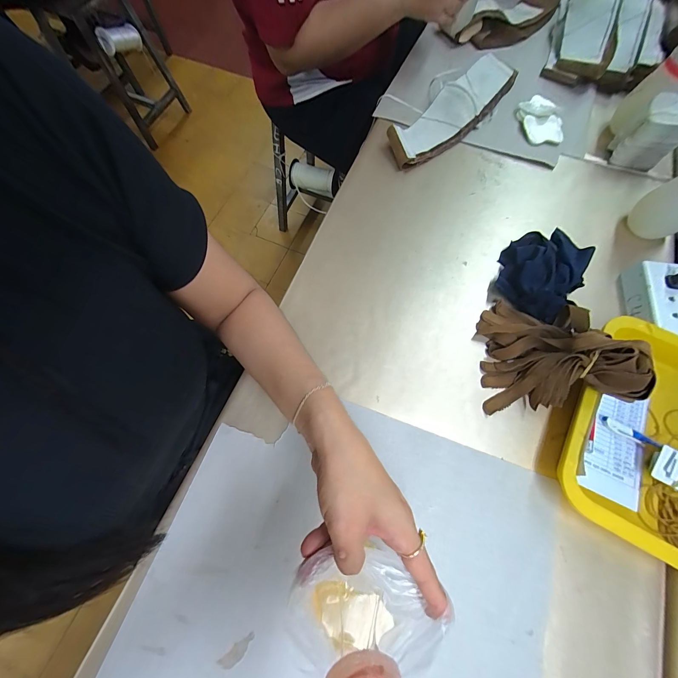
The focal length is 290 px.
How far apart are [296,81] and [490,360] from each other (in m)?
0.736

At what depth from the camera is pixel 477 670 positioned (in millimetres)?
282

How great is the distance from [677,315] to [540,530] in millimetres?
331

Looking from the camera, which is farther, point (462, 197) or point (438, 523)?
point (462, 197)

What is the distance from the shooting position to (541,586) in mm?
306

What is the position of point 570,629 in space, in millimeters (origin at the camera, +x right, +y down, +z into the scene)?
(235, 295, 294)

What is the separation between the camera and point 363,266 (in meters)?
0.447

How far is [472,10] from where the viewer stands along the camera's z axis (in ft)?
1.952

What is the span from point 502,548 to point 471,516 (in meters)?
0.042

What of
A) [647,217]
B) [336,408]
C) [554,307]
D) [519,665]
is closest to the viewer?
[336,408]

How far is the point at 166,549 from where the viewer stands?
1.022 feet

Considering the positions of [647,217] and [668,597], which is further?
[647,217]

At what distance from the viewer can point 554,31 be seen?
650 mm

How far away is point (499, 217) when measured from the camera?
47.1 cm

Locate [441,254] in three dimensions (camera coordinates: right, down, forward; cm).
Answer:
(15.9, -13.0, 44.8)

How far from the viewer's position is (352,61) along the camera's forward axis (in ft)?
2.134

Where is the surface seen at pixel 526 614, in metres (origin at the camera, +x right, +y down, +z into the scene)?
(0.193, 0.283, 0.298)

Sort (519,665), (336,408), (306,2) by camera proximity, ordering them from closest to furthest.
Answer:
(336,408) → (519,665) → (306,2)

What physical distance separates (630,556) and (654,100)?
659 millimetres

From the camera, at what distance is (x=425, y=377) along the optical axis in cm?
38.2

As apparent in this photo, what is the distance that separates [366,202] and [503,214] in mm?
223

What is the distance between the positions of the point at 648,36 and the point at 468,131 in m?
0.409

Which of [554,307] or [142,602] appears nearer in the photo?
[142,602]
